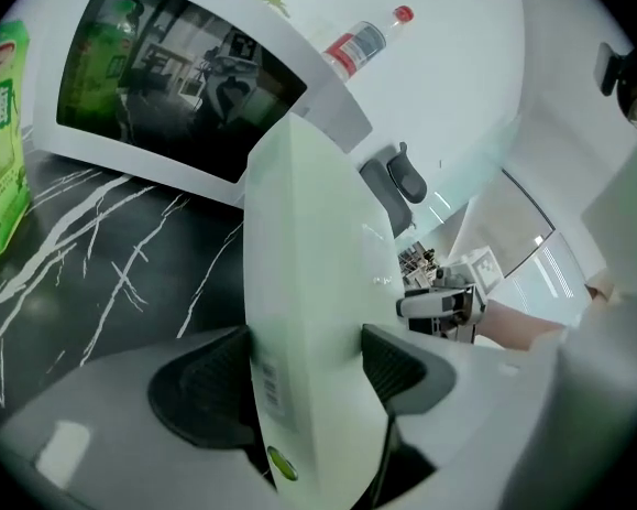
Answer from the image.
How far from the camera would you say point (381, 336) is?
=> About 0.072 meters
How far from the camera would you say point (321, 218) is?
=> About 0.095 meters
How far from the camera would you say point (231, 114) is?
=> About 0.141 meters
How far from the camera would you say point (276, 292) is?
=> About 0.077 meters
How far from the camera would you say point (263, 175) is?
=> About 0.094 meters
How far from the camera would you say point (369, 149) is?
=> About 0.651 meters
